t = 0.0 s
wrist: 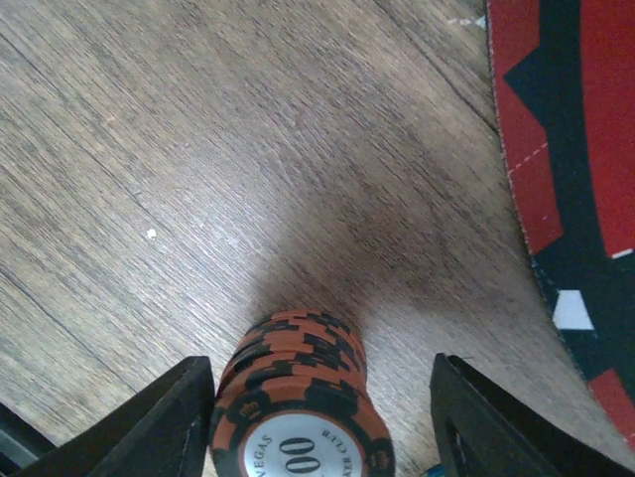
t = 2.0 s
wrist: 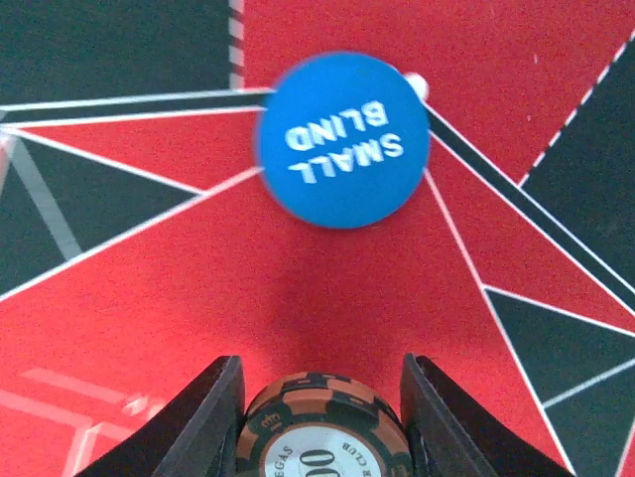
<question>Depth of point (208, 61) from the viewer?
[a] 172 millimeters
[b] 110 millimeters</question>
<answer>[b] 110 millimeters</answer>
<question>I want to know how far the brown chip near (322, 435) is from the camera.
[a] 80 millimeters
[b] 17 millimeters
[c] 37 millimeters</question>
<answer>[a] 80 millimeters</answer>
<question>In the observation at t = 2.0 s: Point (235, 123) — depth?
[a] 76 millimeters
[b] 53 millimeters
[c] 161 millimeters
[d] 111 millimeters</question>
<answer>[d] 111 millimeters</answer>
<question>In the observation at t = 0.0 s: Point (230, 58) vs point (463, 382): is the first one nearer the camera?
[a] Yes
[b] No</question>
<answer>[b] No</answer>
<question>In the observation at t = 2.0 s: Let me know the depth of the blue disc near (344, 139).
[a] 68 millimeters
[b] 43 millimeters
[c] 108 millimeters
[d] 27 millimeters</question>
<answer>[c] 108 millimeters</answer>
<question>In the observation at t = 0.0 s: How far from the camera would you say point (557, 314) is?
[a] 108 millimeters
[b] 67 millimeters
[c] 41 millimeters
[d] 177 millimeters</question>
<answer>[a] 108 millimeters</answer>
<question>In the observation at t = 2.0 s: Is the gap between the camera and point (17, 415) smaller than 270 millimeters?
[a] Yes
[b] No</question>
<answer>[a] Yes</answer>
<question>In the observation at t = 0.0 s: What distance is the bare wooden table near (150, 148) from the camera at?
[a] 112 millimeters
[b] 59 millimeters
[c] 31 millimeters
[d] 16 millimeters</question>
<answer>[a] 112 millimeters</answer>
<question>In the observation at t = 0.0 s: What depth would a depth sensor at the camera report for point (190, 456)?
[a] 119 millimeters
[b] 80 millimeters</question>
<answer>[b] 80 millimeters</answer>
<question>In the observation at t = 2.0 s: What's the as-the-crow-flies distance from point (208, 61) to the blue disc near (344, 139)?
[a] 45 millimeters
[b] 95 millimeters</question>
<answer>[a] 45 millimeters</answer>
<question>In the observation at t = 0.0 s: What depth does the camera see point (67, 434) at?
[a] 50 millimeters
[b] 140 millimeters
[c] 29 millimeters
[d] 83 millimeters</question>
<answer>[b] 140 millimeters</answer>
